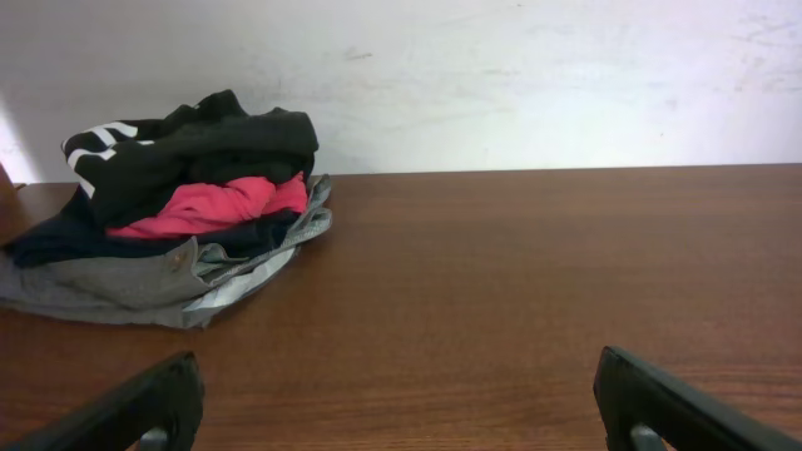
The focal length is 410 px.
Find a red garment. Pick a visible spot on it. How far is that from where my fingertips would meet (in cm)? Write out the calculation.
Where the fingertips would meet: at (397, 370), depth ≈ 9.5 cm
Red garment: at (207, 207), depth ≈ 36.3 cm
Forward = object depth - fingertip depth = 36.3 - 9.5 = 26.8 cm
Right of the fingertips ≈ -17.3 cm
Down from the fingertips ≈ -5.1 cm
Total distance = √(forward² + right² + down²) = √(26.8² + (-17.3)² + (-5.1)²) = 32.3 cm
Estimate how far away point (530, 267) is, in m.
0.416
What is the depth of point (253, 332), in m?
0.344
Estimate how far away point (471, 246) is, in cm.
45.2
